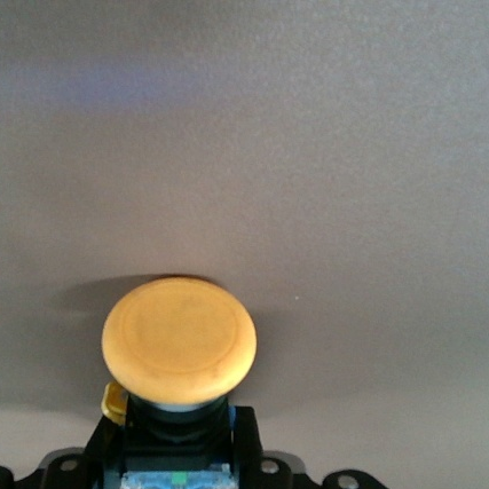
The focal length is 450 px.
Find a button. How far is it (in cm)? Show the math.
Pixel: (178, 340)
Edge pixels: (102, 341), (255, 341)
Span in pixels = 255 − 102 = 153 px
True span ≈ 3.9 cm
Depth = focal length × true span / span in pixels = 450 × 3.9 / 153 = 11.5 cm
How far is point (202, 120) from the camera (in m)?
0.097
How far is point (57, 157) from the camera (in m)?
0.100
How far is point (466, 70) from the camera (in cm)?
9.3
